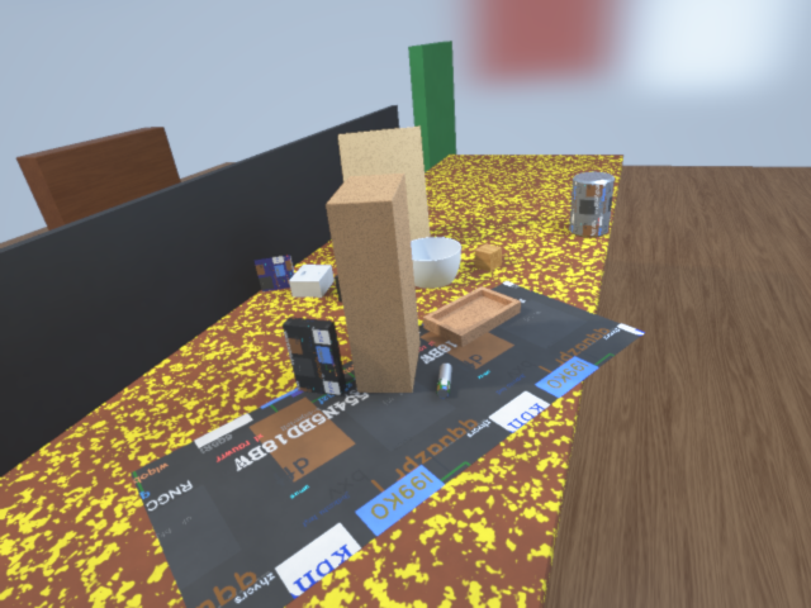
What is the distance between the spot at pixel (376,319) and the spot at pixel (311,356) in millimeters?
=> ~96 millimeters
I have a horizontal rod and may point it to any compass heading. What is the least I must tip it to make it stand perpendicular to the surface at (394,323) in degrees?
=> ~0°
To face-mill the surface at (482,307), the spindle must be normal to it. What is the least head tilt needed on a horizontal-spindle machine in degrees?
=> ~90°
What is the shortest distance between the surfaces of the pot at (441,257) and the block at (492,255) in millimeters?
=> ~34 millimeters
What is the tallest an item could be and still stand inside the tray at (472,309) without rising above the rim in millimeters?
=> ~11 millimeters
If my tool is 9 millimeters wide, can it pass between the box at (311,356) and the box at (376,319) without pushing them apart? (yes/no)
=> yes
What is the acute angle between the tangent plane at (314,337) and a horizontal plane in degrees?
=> ~90°
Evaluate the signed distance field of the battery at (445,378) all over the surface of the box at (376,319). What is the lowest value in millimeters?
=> ~30 millimeters
